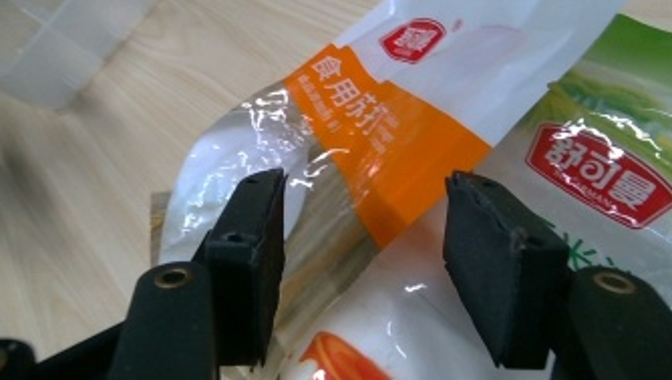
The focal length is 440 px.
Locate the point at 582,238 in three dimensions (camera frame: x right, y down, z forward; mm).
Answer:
(69, 13, 125)

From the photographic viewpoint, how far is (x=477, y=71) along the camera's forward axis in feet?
0.411

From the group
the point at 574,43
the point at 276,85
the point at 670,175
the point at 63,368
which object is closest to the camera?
the point at 63,368

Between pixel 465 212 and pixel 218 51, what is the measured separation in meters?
0.237

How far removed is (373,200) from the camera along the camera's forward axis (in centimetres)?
12.0

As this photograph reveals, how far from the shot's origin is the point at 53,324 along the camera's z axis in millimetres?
246

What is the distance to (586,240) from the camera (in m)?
0.124

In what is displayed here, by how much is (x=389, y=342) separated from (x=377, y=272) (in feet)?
0.064

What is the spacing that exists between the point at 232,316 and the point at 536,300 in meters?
0.050

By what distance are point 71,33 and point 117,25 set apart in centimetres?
3.4

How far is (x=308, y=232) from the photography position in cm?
14.0

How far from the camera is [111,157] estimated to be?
0.284 meters

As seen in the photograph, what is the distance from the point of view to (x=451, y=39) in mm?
164

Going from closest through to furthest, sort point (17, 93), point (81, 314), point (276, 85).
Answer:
point (276, 85), point (81, 314), point (17, 93)

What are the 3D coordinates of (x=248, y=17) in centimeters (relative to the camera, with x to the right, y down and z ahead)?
(-5.8, -11.4, 28.1)

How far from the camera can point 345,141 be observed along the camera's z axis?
16.2 centimetres

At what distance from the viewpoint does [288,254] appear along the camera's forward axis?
0.139 meters

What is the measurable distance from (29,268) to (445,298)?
0.275 m

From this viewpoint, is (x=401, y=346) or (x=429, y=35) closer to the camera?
(x=401, y=346)

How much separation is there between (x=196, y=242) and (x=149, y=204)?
9.6cm

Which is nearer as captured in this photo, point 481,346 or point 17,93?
point 481,346

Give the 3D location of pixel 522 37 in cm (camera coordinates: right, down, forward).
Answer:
(5.3, -4.3, 12.3)

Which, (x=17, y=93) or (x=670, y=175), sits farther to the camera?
(x=17, y=93)
